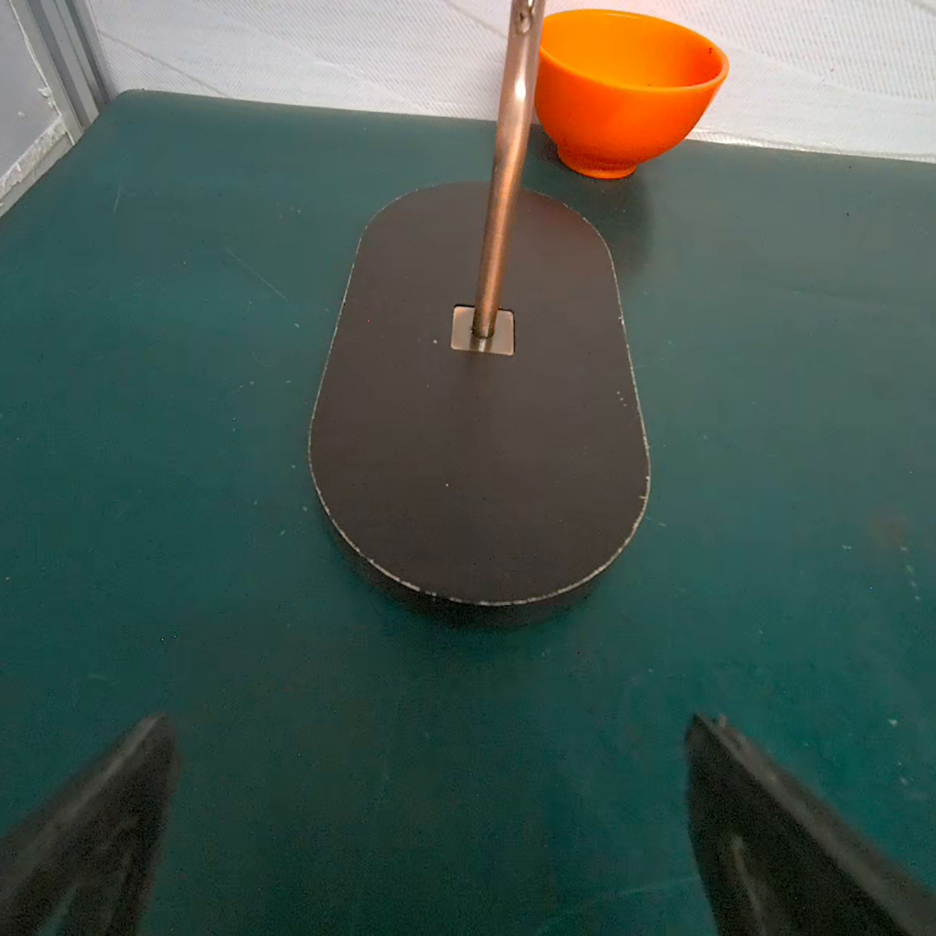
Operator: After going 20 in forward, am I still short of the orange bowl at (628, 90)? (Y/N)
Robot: N
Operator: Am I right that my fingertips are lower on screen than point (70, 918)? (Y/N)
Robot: N.
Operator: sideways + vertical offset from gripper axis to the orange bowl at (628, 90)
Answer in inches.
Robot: It's 3.9 in right and 4.8 in up in the gripper's frame.
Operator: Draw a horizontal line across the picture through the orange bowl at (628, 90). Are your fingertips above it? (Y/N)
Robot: N.
